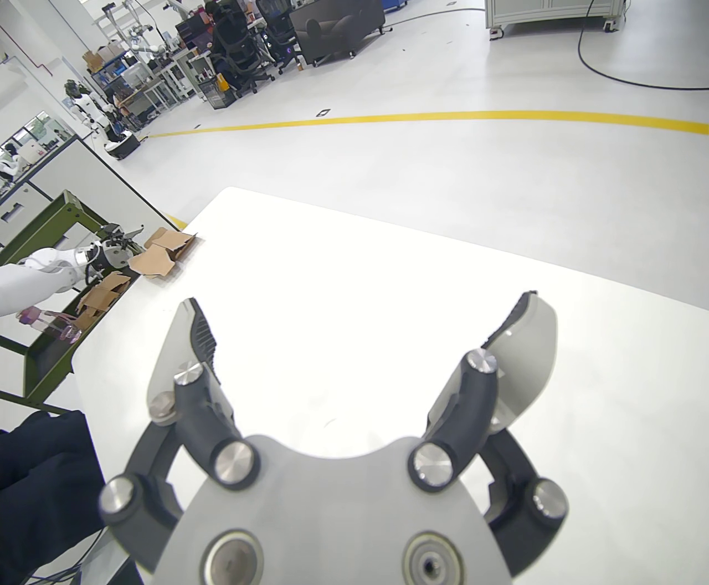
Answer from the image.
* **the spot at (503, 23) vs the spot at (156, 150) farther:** spot at (156, 150)
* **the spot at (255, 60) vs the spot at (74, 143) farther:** spot at (255, 60)
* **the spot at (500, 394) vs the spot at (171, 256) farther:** spot at (171, 256)
